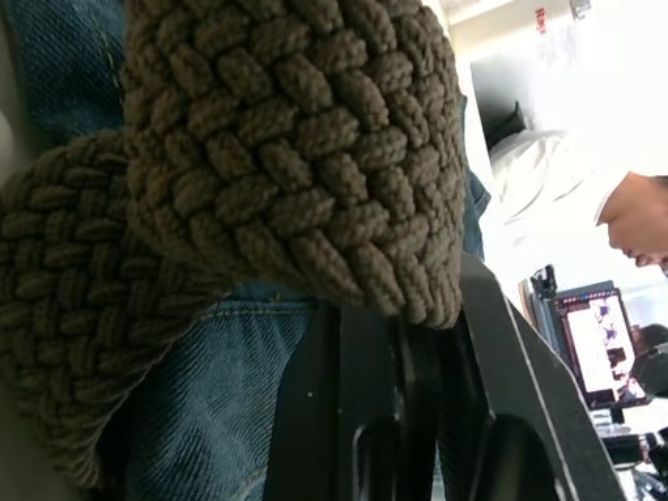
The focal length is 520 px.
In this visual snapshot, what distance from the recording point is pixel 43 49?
108mm

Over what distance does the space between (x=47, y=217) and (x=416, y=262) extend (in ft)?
0.181

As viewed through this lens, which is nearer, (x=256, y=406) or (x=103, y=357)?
(x=103, y=357)

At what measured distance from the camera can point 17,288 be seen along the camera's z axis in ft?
0.248

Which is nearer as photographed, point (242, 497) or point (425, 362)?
point (425, 362)

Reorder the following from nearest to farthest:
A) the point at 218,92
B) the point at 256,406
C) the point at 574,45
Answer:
the point at 218,92
the point at 256,406
the point at 574,45

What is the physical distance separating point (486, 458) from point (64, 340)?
0.061 m

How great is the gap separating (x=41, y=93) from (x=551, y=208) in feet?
3.159

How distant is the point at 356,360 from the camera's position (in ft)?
0.214

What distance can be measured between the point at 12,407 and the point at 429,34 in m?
0.088

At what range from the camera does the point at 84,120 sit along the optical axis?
114 millimetres

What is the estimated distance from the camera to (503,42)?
2.456ft

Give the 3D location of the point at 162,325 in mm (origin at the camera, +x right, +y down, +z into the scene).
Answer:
(-26, 11, 79)

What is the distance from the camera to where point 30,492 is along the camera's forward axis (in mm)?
86

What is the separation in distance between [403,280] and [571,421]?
2.6 cm

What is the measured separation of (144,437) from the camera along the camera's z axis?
3.63 inches

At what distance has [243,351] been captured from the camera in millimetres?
127

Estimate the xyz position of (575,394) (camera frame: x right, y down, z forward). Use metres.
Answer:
(0.030, 0.018, 0.061)

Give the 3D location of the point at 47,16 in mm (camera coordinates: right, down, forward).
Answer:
(-60, -49, 110)

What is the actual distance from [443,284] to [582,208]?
0.992 meters

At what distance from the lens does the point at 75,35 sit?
4.42 inches

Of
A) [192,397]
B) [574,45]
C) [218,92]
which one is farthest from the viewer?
[574,45]

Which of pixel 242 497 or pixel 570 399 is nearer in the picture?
pixel 570 399
